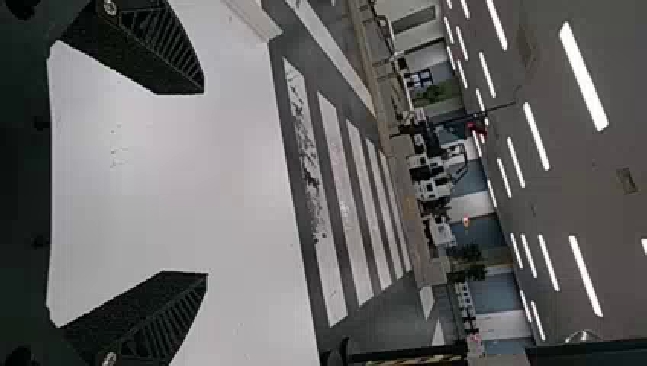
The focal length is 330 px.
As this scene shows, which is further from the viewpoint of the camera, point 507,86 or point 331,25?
point 507,86

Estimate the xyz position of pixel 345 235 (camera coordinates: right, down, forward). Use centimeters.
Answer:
(16.5, 53.0, 325.3)

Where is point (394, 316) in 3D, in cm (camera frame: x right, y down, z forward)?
(82.3, 169.3, 414.2)

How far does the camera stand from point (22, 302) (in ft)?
0.340

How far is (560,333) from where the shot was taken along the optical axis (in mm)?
8054

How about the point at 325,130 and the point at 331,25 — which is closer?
the point at 325,130

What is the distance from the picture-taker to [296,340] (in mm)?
565

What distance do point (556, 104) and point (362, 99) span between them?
2.927 metres

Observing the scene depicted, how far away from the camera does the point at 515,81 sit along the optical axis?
20.467 ft

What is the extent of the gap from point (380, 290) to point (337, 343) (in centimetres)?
154.5

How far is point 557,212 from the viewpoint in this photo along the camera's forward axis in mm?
5872

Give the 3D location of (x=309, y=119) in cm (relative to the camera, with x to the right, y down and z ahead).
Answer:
(-18.6, -58.3, 312.6)

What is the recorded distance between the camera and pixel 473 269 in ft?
45.891

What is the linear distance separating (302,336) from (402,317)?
4.377 m

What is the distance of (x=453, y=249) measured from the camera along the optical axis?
14.476 metres

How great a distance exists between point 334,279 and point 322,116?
5.573 ft

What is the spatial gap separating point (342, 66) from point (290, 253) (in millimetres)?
4861

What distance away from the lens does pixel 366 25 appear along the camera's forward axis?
8285 millimetres

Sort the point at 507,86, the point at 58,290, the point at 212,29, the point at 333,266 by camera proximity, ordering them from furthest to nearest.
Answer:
the point at 507,86 → the point at 333,266 → the point at 212,29 → the point at 58,290

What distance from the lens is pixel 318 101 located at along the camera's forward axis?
3542 millimetres

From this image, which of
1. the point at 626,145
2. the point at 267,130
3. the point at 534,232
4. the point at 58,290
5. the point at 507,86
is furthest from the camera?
the point at 534,232

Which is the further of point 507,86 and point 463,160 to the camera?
point 463,160

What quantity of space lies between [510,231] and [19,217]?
13.279 m
